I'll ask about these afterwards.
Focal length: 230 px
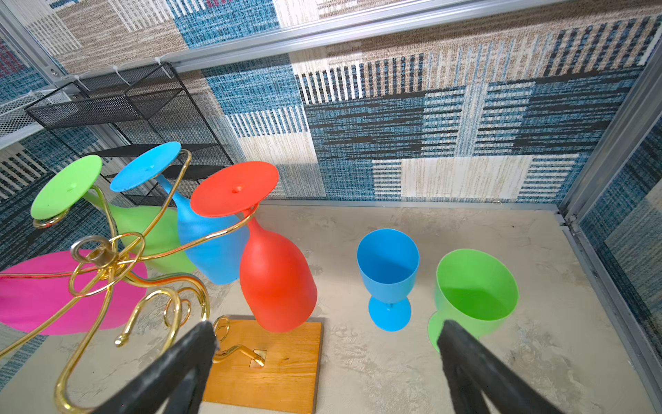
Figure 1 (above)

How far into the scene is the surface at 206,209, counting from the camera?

184 mm.

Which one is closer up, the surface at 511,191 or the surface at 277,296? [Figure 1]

The surface at 277,296.

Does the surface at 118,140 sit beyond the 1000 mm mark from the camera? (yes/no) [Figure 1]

No.

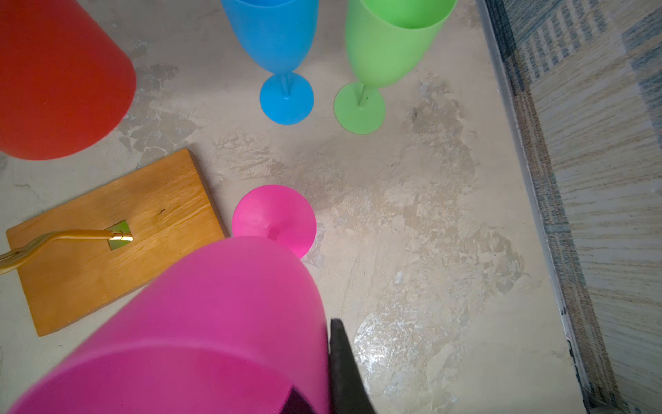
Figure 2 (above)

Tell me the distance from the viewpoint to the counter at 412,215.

318 mm.

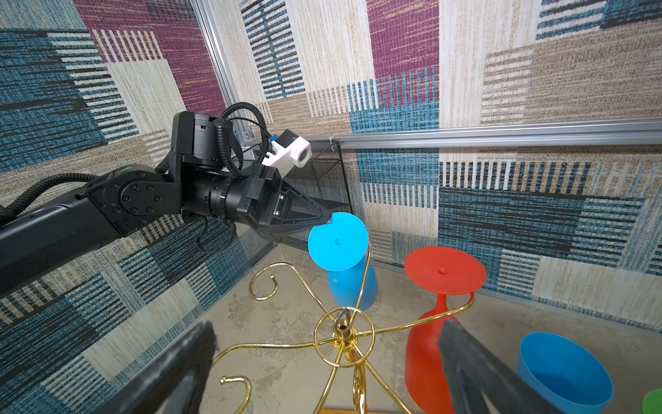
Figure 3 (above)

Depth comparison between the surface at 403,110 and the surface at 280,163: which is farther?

The surface at 403,110.

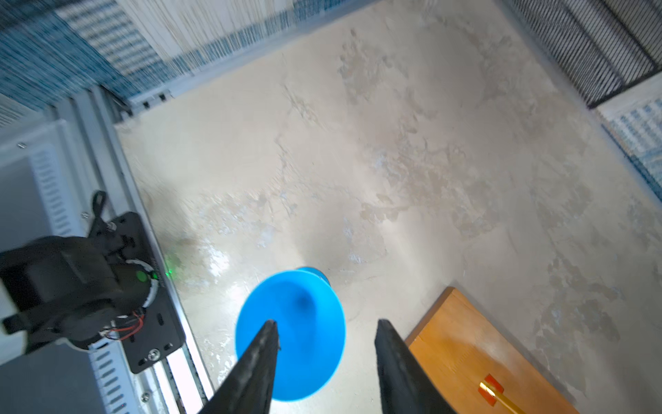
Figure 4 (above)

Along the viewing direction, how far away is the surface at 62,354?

313 mm.

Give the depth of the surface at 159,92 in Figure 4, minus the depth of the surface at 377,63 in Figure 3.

-85 mm.

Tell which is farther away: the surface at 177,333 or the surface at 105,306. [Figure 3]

The surface at 177,333.

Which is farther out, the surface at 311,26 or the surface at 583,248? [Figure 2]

The surface at 583,248.

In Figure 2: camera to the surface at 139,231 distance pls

271 mm.

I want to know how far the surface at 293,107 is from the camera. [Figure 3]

686 mm.

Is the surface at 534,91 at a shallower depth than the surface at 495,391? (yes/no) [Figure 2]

No.

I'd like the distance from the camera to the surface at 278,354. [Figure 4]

217 mm.

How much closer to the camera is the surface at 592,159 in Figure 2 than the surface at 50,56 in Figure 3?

166 mm.

